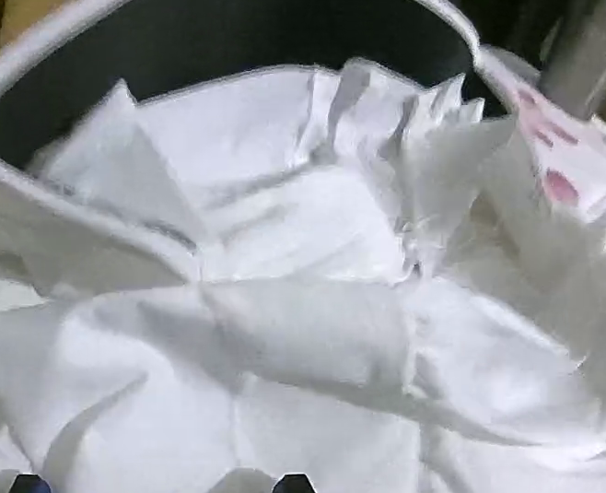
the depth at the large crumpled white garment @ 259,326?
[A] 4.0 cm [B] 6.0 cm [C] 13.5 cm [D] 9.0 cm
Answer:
C
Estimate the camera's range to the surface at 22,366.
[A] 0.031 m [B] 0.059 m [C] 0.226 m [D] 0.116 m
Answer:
D
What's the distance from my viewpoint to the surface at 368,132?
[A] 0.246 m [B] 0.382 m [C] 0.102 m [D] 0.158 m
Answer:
A
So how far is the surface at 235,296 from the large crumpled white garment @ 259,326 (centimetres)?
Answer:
0.9 cm.
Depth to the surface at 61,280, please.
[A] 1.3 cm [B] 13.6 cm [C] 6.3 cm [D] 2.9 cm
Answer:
B
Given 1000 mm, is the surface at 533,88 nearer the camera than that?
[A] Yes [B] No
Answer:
A
